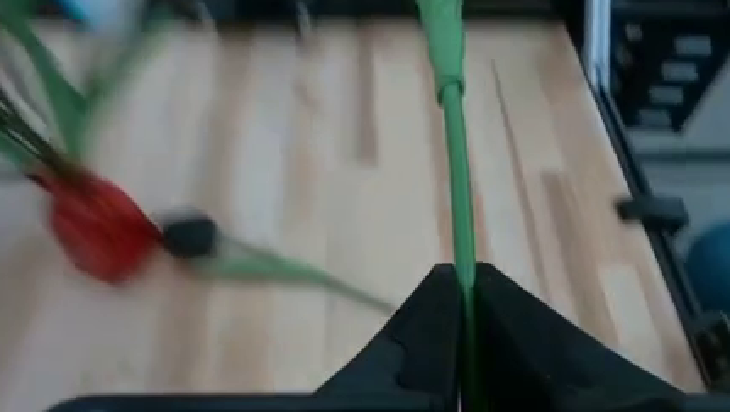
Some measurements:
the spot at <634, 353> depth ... 15.6 inches
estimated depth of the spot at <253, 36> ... 24.9 inches
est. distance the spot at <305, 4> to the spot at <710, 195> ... 55.9 inches
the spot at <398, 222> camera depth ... 18.7 inches
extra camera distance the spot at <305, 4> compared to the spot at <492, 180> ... 5.2 inches
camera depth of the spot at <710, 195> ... 59.9 inches
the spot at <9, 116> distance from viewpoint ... 12.8 inches
